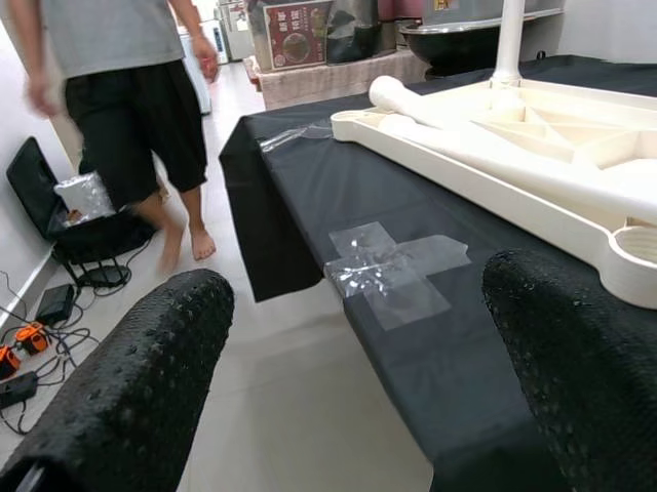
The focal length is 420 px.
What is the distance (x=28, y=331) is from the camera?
1251mm

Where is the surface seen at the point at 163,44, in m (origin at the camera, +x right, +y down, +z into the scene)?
(-0.512, -0.611, 1.281)

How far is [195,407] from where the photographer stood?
0.08 metres

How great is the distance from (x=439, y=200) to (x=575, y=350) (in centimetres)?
39.6

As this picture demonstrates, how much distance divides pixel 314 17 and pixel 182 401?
4.408 ft

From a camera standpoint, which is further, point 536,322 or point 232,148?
point 232,148

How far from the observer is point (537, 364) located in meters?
0.08

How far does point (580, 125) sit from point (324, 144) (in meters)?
0.34

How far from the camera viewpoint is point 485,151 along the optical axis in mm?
429

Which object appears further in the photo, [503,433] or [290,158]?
[290,158]

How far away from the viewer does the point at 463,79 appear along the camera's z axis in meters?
0.92

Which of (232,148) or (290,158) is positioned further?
(232,148)

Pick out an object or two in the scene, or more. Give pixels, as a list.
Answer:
- person (134, 92)

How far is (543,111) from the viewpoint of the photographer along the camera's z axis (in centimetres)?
60.5

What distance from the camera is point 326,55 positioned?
1.29 m

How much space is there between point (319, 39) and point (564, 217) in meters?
1.13

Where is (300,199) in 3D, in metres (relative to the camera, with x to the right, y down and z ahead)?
(-0.036, -0.053, 0.499)

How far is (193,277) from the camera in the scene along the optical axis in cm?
9.1
